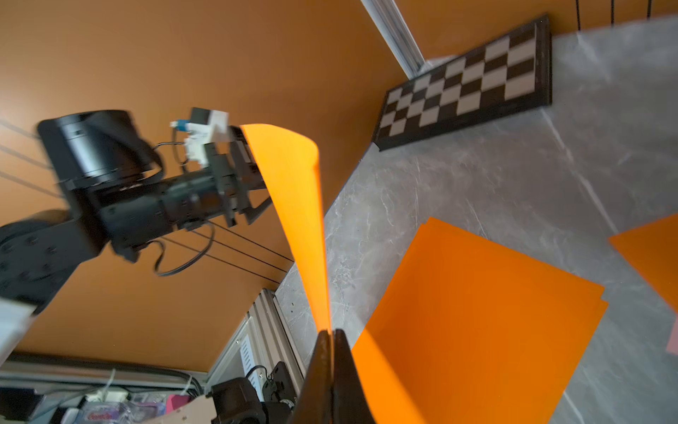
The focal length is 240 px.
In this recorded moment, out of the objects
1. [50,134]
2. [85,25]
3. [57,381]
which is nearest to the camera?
[50,134]

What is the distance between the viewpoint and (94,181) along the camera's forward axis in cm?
21.7

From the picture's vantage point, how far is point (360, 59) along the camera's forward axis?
602 mm

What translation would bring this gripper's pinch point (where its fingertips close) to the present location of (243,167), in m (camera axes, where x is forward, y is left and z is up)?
(0.150, 0.091, 0.089)

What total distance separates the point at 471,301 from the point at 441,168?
225 mm

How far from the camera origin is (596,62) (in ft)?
1.119

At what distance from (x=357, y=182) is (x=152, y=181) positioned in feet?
1.409

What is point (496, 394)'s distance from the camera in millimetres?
259

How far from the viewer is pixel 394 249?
0.434m

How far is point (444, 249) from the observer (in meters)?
0.371

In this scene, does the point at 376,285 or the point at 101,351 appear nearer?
the point at 376,285

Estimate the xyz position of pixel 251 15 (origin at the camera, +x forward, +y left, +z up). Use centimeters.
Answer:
(47.0, 15.9, 35.4)

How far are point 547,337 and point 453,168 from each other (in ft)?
0.860

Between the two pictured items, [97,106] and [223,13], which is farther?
[223,13]

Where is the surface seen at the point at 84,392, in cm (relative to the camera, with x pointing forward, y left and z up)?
(51.8, 53.8, -37.7)

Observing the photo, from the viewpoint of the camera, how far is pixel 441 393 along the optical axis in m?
0.293

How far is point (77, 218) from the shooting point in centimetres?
20.6

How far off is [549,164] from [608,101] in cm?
10.0

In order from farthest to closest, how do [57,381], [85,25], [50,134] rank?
[57,381] > [85,25] > [50,134]

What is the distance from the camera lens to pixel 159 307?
559mm

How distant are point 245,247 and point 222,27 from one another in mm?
445

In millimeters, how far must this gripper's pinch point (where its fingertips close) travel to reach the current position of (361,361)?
342

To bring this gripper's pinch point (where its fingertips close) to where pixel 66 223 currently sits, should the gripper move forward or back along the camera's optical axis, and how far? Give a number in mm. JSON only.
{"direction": "forward", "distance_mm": 105}

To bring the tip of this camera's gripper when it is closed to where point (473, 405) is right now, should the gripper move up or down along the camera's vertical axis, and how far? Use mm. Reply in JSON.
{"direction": "down", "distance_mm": 158}

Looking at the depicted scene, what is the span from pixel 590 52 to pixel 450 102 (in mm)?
191

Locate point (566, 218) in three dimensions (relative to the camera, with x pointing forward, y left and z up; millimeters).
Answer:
(287, -284, -13)
